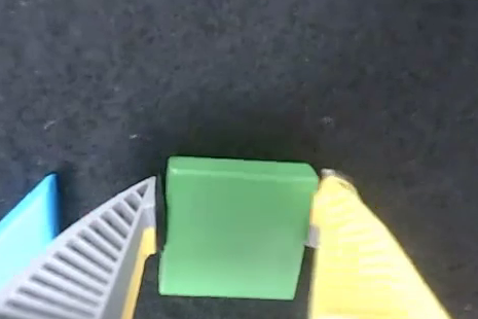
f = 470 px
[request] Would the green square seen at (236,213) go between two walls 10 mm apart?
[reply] no
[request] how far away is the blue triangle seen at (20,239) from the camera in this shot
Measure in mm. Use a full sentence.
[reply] The camera is separated from the blue triangle seen at (20,239) by 109 mm.
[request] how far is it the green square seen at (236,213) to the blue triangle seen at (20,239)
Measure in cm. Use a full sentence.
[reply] The estimated distance from the blue triangle seen at (20,239) to the green square seen at (236,213) is 5.1 cm.
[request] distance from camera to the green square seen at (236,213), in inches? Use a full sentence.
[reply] The estimated depth of the green square seen at (236,213) from the camera is 4.1 in.
